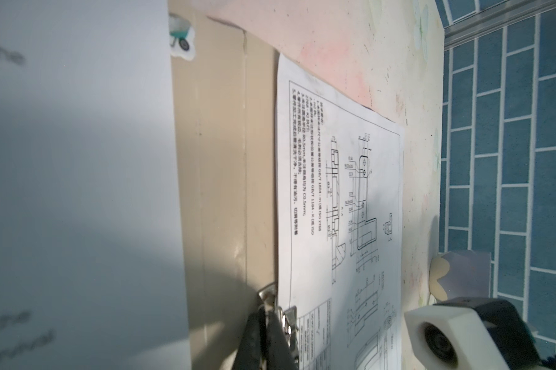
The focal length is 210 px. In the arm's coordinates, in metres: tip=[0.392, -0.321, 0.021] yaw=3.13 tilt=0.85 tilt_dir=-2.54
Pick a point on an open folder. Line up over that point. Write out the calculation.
Open folder: at (223, 160)
Spot straight below the gripper: (253, 316)
Error right in the picture ≈ -0.017 m
Error up in the picture ≈ 0.067 m
Picture right, in the arm's axes = (cos(yaw), sin(yaw)) = (cos(3.13), sin(3.13)) = (-1.000, 0.012)
Picture up, in the arm's axes = (-sin(yaw), cos(yaw)) = (-0.012, -1.000)
Move = error right * picture right + error up * picture up = -0.017 * (-1.000, 0.012) + 0.067 * (-0.012, -1.000) = (0.016, -0.067) m
Target = tip + move = (0.392, -0.321) + (0.016, -0.067) = (0.408, -0.388) m
Length of the move = sqrt(0.016^2 + (-0.067)^2) = 0.069 m
Lined up already (within 0.02 m)? 0.069 >= 0.02, so no
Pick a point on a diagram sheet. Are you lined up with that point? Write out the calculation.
Diagram sheet: at (342, 192)
Spot straight below the gripper: (253, 316)
Error right in the picture ≈ 0.084 m
Error up in the picture ≈ 0.055 m
Picture right, in the arm's axes = (cos(yaw), sin(yaw)) = (cos(3.13), sin(3.13)) = (-1.000, 0.012)
Picture up, in the arm's axes = (-sin(yaw), cos(yaw)) = (-0.012, -1.000)
Move = error right * picture right + error up * picture up = 0.084 * (-1.000, 0.012) + 0.055 * (-0.012, -1.000) = (-0.085, -0.054) m
Target = tip + move = (0.392, -0.321) + (-0.085, -0.054) = (0.307, -0.375) m
Length of the move = sqrt((-0.085)^2 + (-0.054)^2) = 0.101 m
Lined up (within 0.02 m)? 0.101 >= 0.02, so no
